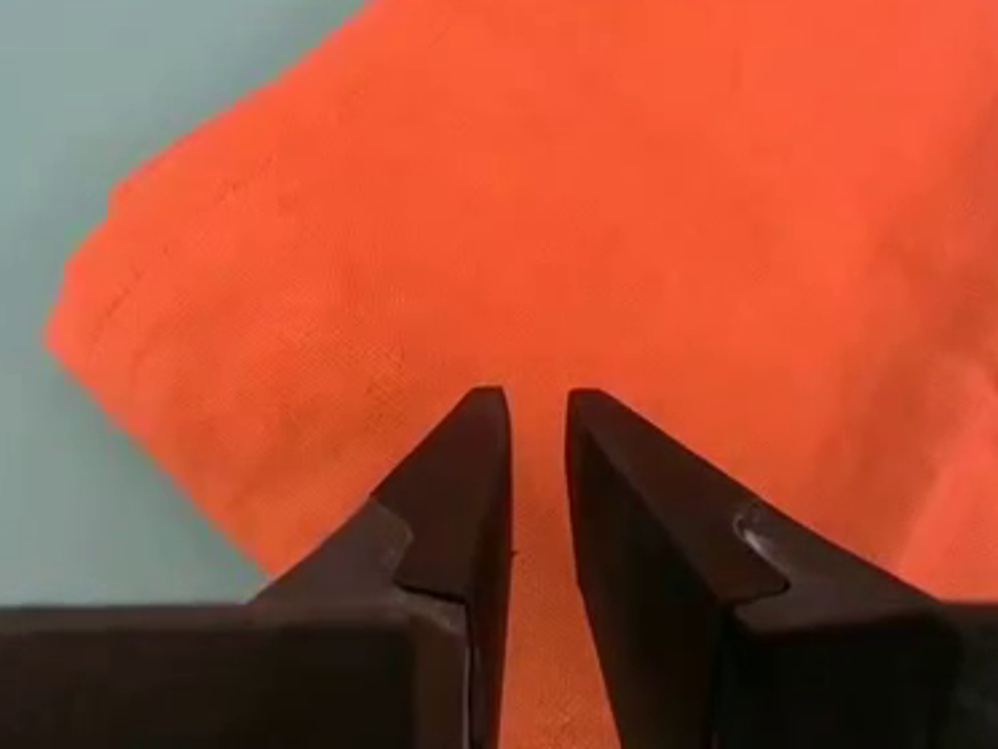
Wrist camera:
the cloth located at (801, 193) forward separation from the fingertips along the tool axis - 5 cm
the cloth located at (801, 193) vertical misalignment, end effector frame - up 2 cm
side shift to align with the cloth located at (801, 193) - right 5 cm
